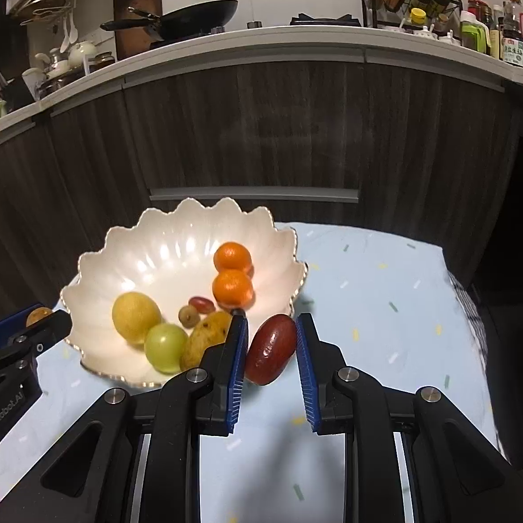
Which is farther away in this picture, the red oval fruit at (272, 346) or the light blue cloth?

Of the red oval fruit at (272, 346) and the light blue cloth, the one farther from the camera is the light blue cloth.

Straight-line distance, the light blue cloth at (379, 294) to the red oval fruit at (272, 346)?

Straight-line distance, the light blue cloth at (379, 294) to the red oval fruit at (272, 346): 24.3 cm.

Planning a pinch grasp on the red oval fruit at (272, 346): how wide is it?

The physical width of the red oval fruit at (272, 346) comes out to 1.7 cm.

